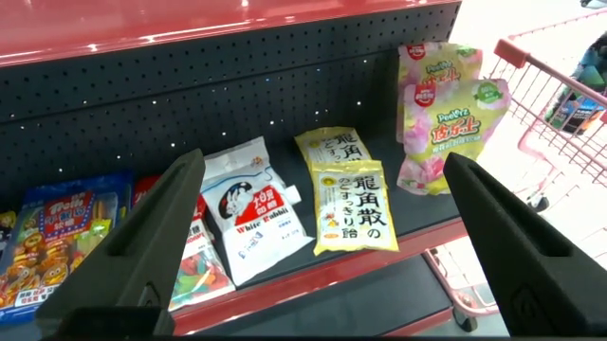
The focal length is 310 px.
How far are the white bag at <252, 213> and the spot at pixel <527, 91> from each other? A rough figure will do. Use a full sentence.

The distance from the white bag at <252, 213> to the spot at pixel <527, 91> is 52 cm.

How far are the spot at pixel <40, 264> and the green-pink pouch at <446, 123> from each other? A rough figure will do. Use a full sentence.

The distance from the spot at pixel <40, 264> to the green-pink pouch at <446, 123> is 64 cm.

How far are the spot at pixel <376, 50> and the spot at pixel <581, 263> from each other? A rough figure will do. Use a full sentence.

The distance from the spot at pixel <376, 50> to the spot at pixel <581, 263> is 58 cm.

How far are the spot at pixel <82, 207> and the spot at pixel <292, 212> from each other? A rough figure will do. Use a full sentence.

The distance from the spot at pixel <82, 207> to the spot at pixel <292, 212> is 34 cm.

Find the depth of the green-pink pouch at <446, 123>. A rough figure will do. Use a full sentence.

Measured from the camera, the green-pink pouch at <446, 123> is 49 cm away.

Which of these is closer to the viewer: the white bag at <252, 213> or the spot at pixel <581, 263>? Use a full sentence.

The nearer to the camera, of the white bag at <252, 213> and the spot at pixel <581, 263>, is the spot at pixel <581, 263>.

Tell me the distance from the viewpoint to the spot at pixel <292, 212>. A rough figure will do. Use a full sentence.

The distance between the lens and the spot at pixel <292, 212> is 51 cm.

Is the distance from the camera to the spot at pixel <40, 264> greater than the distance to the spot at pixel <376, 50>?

No

